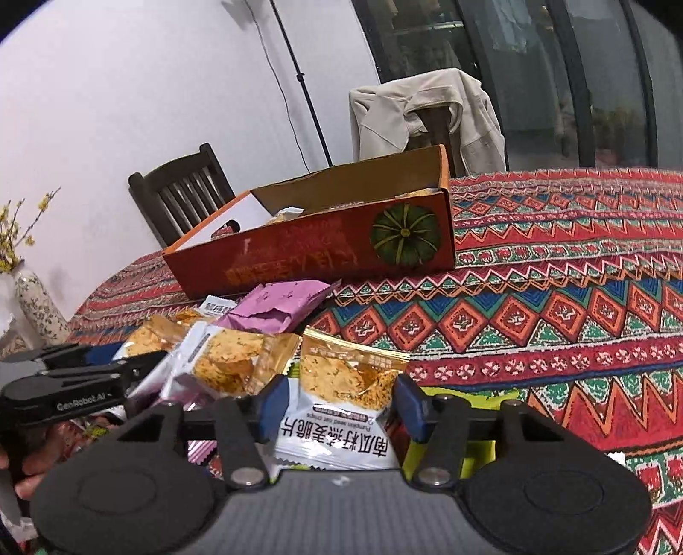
(1) If I'm looking through this camera, how far away is the spot at pixel (x=293, y=436), in centimeters? Just the number.
Solution: 12.2
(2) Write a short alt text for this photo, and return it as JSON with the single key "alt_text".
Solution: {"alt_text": "A gripper holds a wrapped snack above a patterned tablecloth, with more packets and an open cardboard box behind it."}
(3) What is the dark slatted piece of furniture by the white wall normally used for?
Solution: Sitting on
(4) Compute the depth of the spot at pixel (x=597, y=294) in camera coordinates. I need it in centimeters. Just the number.
Solution: 17.2
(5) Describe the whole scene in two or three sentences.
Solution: A gripper in the foreground is holding a packaged snack over a table covered with a colourful geometric cloth. More wrapped snacks and an open reddish box sit on the table, and another gripper with a hand near it is at the left. Behind the table are dark chairs, one with a light garment draped over it, a white wall and glass panels.
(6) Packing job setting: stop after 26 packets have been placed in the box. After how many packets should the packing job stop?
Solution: The job should stop after 26 packets.
